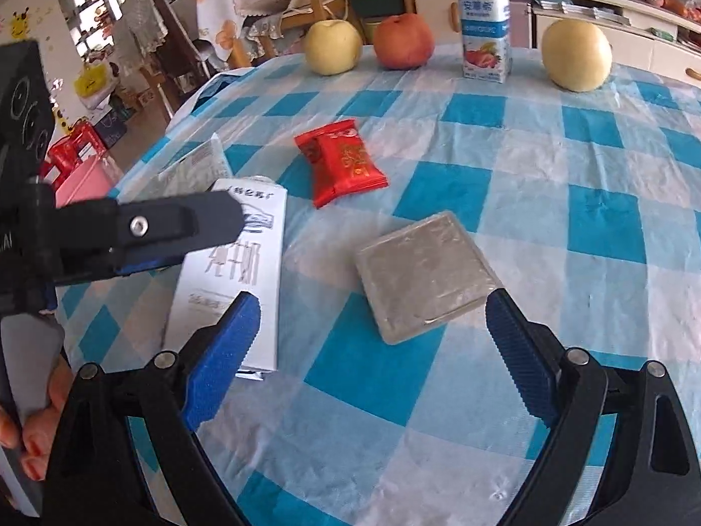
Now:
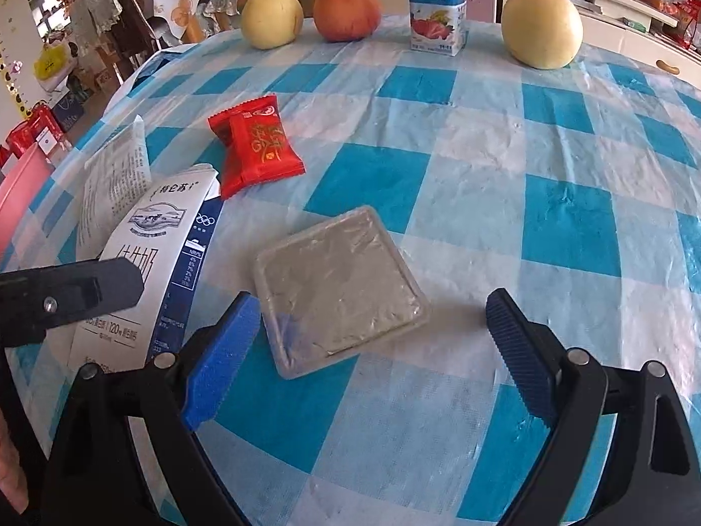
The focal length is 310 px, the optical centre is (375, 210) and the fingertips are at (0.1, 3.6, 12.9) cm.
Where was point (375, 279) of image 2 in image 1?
[458, 266]
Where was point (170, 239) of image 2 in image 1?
[269, 237]
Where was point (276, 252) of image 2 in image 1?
[376, 247]
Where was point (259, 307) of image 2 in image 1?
[364, 290]
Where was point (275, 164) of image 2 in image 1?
[363, 178]
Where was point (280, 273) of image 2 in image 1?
[380, 263]
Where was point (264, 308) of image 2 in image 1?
[368, 290]
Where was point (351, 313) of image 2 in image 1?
[442, 291]
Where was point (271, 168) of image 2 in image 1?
[360, 181]
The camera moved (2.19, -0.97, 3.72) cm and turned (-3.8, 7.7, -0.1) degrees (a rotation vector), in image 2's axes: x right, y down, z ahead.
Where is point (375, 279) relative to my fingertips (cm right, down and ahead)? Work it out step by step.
Match in image 1: (458, 266)
Lens distortion: too large to triangulate
Estimated depth ≈ 12.2 cm
Right of the camera = (x - centre x) * depth / focal length = (375 - 375) * 12.2 / 310 = 0.0 cm
Down from the camera = (y - centre y) * depth / focal length = (279 - 210) * 12.2 / 310 = 2.7 cm
From the fingertips = (right, down, depth) - fingertips = (0.0, 2.7, 12.2) - (0.1, 3.6, 12.9) = (-0.1, -0.9, -0.7) cm
Between the fingers? maybe
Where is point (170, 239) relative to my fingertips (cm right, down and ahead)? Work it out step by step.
Match in image 1: (269, 237)
Lens distortion: too large to triangulate
Estimated depth ≈ 12.8 cm
Right of the camera ≈ -10.2 cm
Down from the camera ≈ 1.4 cm
From the fingertips = (right, down, depth) - fingertips = (-10.2, 1.4, 12.8) - (0.1, 3.6, 12.9) = (-10.3, -2.2, -0.1) cm
Between the fingers? no
